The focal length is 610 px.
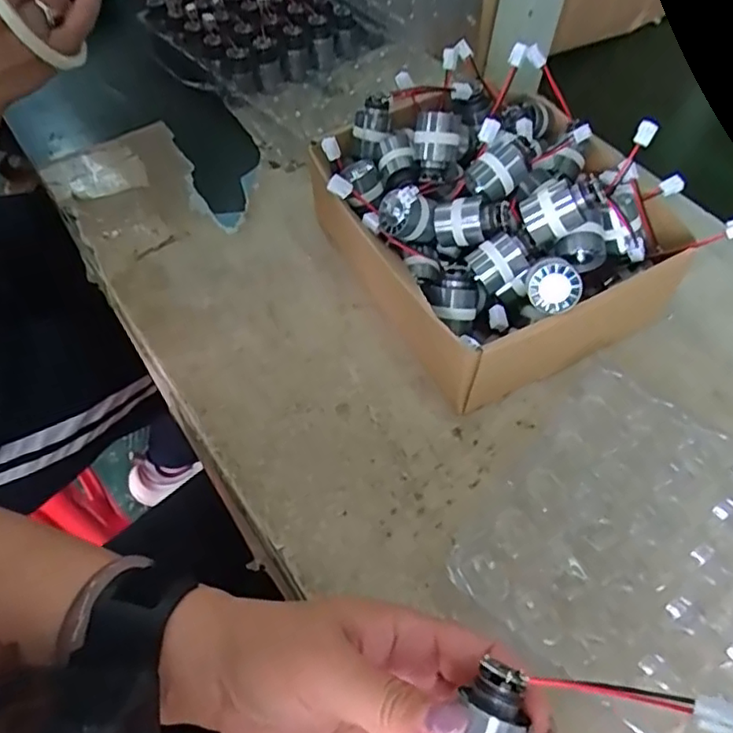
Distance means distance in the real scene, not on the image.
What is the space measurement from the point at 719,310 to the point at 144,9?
0.591 meters

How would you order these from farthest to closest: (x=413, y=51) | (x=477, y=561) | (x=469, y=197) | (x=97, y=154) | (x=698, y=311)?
(x=413, y=51) → (x=97, y=154) → (x=698, y=311) → (x=469, y=197) → (x=477, y=561)

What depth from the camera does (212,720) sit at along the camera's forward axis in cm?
26.3

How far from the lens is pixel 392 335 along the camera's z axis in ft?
1.395

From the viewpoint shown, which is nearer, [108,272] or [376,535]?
[376,535]

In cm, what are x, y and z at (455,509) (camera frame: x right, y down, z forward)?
(5.2, 8.3, 35.8)

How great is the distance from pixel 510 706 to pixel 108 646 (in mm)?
162

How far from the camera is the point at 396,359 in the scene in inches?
16.39

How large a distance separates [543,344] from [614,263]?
9.4 cm

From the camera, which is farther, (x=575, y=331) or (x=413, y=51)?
(x=413, y=51)

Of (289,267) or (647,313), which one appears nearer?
(647,313)

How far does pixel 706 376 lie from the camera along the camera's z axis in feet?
1.350

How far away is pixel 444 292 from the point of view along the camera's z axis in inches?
14.47

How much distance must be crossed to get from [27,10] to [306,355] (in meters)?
0.259

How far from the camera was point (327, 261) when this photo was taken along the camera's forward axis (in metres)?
0.466

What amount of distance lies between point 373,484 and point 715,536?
19.4cm

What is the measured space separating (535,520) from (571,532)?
2.0 cm

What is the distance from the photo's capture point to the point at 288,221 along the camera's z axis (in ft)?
1.586

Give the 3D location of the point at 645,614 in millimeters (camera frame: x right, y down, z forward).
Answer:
(146, 130, 321)

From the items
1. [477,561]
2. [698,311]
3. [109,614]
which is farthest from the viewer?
[698,311]

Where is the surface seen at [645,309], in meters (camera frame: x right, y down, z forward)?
(0.183, -0.037, 0.404)

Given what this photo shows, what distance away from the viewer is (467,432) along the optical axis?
386 millimetres

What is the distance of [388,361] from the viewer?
0.416 meters
